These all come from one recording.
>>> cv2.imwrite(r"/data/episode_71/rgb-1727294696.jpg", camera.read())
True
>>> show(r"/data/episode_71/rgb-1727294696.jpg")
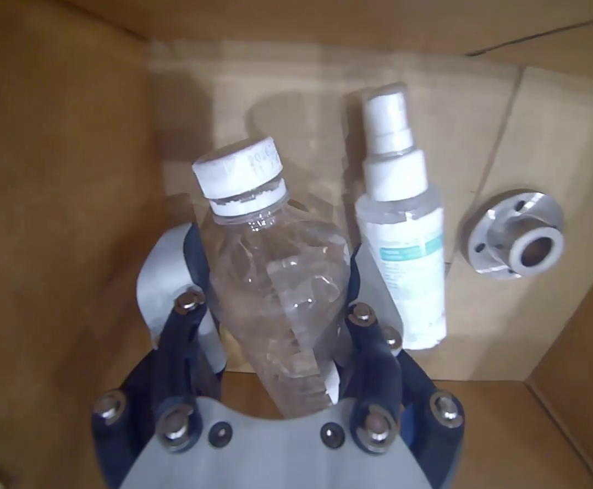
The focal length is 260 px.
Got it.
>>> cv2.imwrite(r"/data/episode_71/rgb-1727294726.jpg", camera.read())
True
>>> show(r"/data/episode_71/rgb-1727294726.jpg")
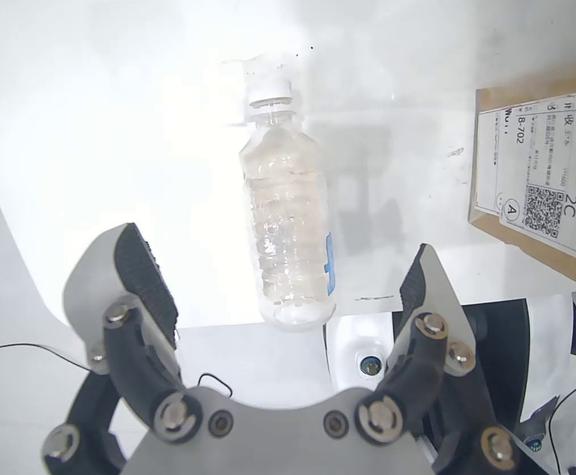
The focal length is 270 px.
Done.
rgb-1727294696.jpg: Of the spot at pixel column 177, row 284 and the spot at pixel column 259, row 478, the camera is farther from the spot at pixel column 177, row 284.
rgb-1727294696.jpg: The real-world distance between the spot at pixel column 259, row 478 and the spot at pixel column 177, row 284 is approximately 7 cm.
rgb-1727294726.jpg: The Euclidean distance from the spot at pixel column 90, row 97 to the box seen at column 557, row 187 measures 33 cm.
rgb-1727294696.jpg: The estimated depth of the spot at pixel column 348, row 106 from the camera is 14 cm.
